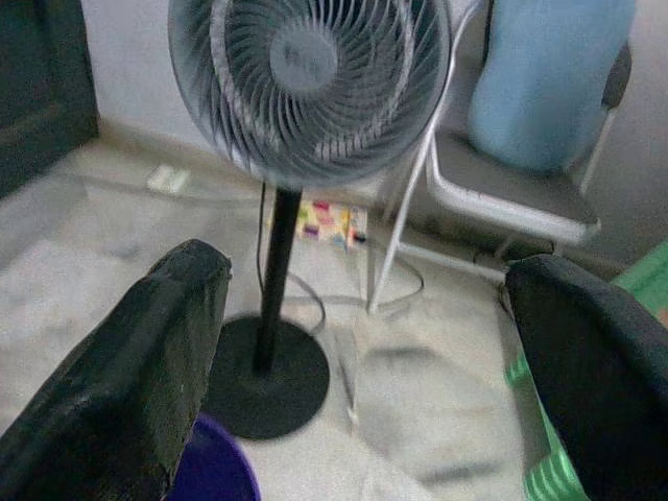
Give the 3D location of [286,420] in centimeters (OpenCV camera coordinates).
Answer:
(-8.9, 32.5, 79.5)

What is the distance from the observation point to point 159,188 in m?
1.209

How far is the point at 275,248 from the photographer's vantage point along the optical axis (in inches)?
25.82

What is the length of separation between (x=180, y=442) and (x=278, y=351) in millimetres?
836

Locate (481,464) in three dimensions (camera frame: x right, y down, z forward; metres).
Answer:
(0.289, 0.426, 0.827)

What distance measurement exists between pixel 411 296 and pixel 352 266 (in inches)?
6.96

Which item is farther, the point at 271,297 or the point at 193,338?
the point at 271,297

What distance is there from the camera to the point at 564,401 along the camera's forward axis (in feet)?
0.262

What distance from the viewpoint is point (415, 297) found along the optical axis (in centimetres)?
111.5

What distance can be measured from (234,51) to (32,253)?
2.716 feet

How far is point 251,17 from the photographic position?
1.258 feet

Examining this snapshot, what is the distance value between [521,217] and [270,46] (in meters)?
0.639

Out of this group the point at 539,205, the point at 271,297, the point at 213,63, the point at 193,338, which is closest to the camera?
the point at 193,338

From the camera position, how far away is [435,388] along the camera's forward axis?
0.927 metres

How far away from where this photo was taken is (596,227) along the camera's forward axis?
849 millimetres

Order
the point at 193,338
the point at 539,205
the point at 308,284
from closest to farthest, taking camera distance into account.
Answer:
the point at 193,338
the point at 539,205
the point at 308,284

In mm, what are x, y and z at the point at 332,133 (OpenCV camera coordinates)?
(-1, -115, 430)

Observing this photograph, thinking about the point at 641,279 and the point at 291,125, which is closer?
the point at 291,125

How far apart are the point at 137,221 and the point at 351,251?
1.871 ft

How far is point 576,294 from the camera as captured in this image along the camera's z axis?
0.077 meters

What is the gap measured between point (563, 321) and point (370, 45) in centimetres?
36.9

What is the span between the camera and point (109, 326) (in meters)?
0.064
